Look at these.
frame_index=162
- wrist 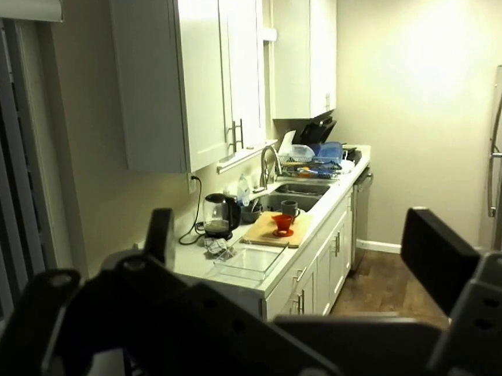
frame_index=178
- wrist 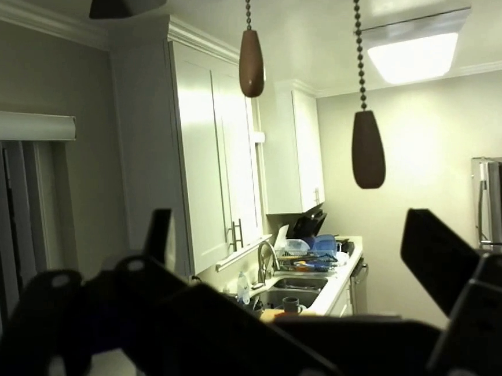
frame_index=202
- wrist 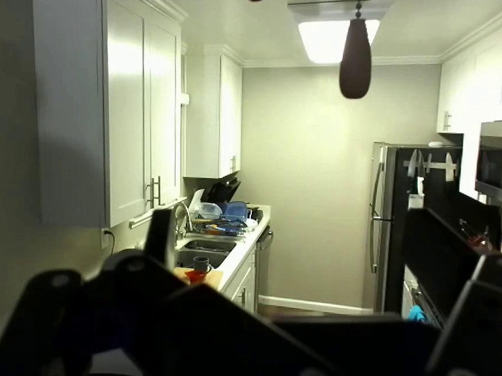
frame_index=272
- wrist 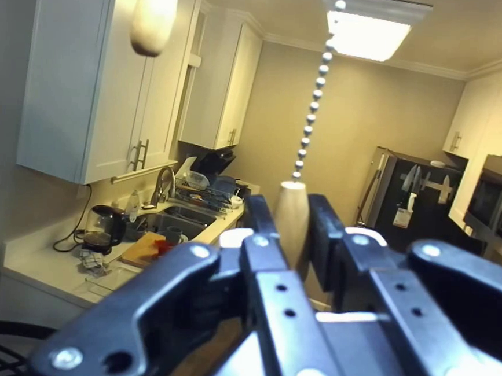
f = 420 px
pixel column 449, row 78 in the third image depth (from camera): 3.67 m
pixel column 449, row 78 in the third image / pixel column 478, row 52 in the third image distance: 0.73 m
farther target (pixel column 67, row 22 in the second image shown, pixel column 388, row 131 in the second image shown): pixel column 388, row 131 in the second image shown
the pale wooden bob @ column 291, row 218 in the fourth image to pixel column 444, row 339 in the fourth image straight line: 0.08 m
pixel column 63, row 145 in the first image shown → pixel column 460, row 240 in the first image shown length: 1.61 m
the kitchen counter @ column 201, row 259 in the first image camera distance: 2.08 m
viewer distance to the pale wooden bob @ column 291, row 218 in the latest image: 0.16 m
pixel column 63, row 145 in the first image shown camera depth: 1.54 m
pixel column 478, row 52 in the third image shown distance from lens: 2.95 m
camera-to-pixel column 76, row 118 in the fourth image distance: 1.61 m
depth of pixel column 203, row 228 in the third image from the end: 1.90 m
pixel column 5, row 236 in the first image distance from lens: 1.40 m
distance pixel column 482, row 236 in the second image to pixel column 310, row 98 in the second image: 1.80 m
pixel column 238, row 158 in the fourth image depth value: 4.37 m
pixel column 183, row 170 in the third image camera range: 3.66 m
